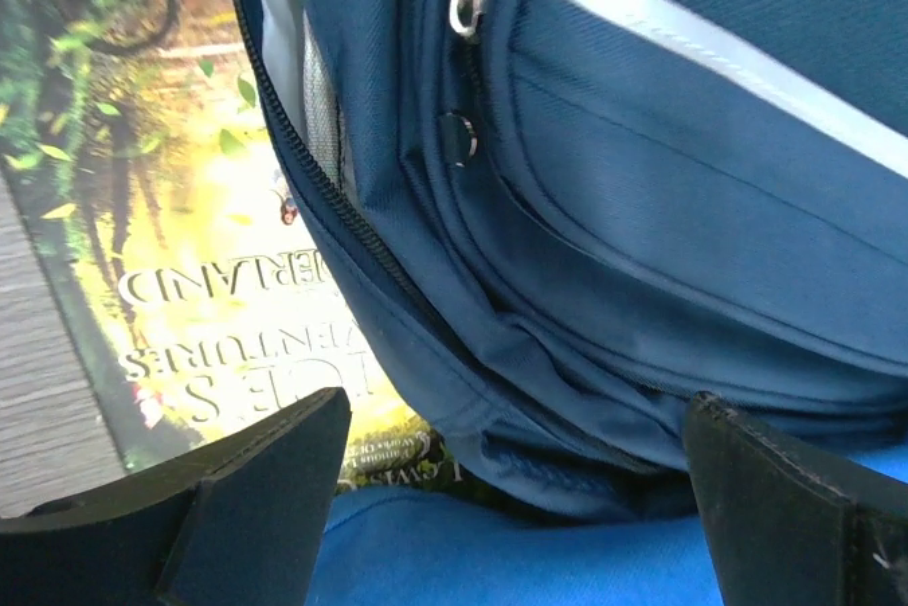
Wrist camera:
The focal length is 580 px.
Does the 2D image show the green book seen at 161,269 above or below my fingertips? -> Above
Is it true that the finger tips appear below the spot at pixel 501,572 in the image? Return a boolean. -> False
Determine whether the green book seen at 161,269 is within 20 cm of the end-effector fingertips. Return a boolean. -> True
